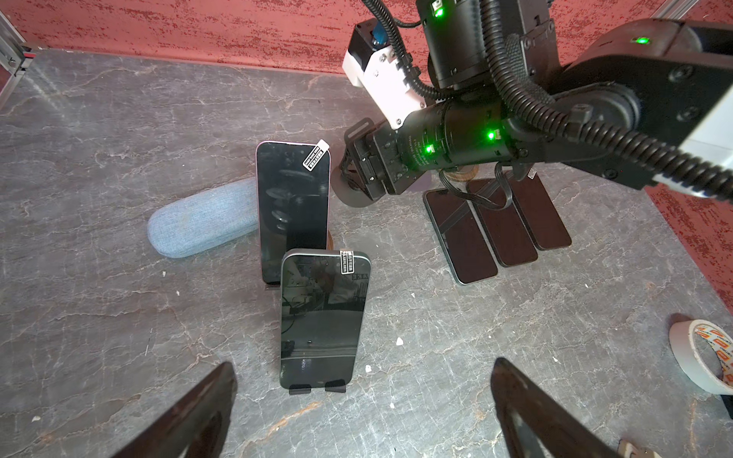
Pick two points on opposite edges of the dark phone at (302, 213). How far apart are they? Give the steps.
True size ≈ 6.9 cm
Endpoints: (259, 213), (327, 213)
Size in the image = 327 - 259 = 68 px
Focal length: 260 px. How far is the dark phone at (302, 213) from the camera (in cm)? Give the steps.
Depth = focal length · true size / size in the image = 260 · 6.9 / 68 = 26.4 cm
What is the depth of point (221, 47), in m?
0.48
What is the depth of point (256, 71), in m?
0.48
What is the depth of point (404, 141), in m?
0.25
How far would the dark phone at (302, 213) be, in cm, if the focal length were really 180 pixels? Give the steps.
Depth = focal length · true size / size in the image = 180 · 6.9 / 68 = 18.3 cm
